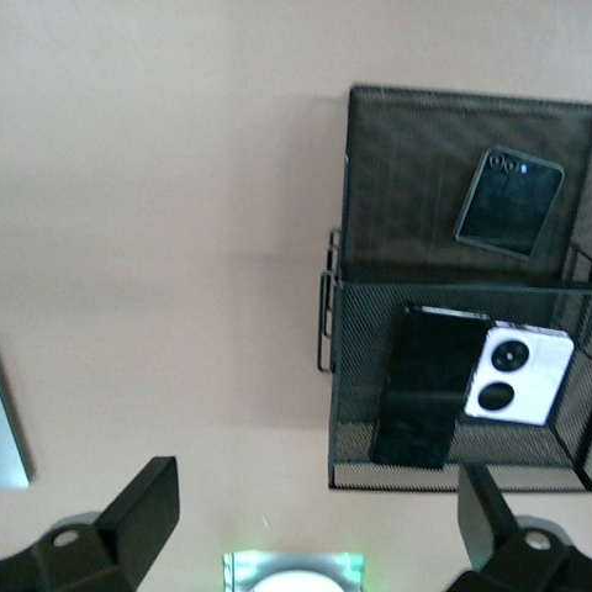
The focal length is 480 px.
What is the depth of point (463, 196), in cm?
48.1
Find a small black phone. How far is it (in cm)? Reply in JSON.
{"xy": [511, 201], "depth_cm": 42.3}
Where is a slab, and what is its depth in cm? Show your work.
Pixel: (419, 386)
Edge pixels: (388, 377), (464, 402)
Apparent size = √((464 − 388)² + (402 − 377)²) = 80 px
Physical size ≈ 7.0 cm
Distance = focal length × physical size / apparent size = 480 × 7.0 / 80 = 42.0 cm
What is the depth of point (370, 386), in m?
0.425
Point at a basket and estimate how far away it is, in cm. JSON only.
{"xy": [342, 287], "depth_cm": 35.1}
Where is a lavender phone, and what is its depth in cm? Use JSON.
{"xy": [518, 374], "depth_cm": 39.9}
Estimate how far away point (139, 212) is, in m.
0.474
